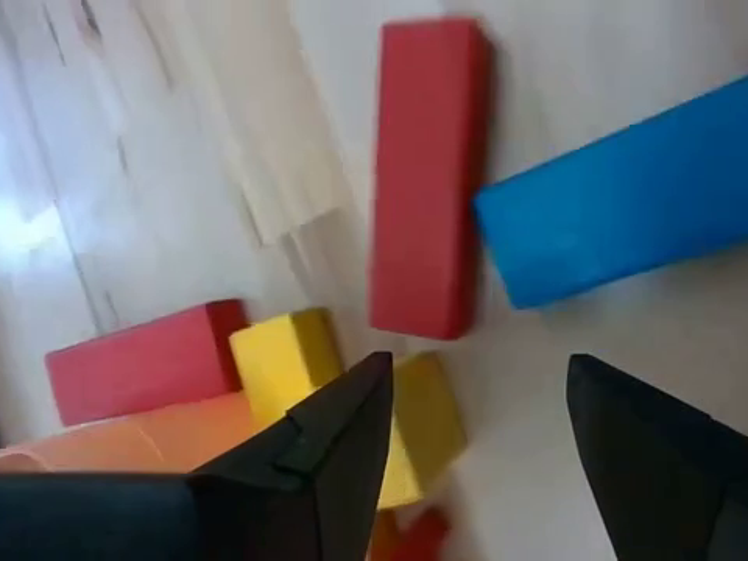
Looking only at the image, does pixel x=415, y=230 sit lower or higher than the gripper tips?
Higher.

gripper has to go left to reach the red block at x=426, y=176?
Yep.

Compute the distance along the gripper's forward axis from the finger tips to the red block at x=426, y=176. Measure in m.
0.026

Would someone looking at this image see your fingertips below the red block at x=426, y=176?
Yep.

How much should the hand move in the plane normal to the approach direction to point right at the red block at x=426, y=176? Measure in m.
0.012 left / 0.038 up

